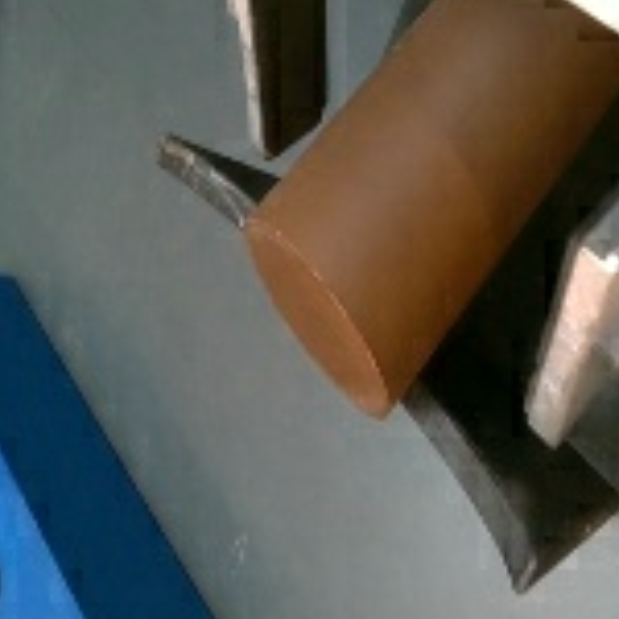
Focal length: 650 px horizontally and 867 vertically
The surface at [460, 150] appears at a camera distance of 121 millimetres.
Comparing how far the surface at [35, 493] and the surface at [592, 266] are from the camera, the nearer is the surface at [592, 266].
Between the surface at [257, 588] and the surface at [460, 200], the distance is 164 millimetres.
From the viewpoint of this photo, the surface at [340, 571] is 222 millimetres away.
The depth of the surface at [460, 200] is 120 millimetres.
The surface at [295, 608] lies at roughly 234 millimetres from the camera.
The surface at [257, 588] is at a depth of 245 millimetres.
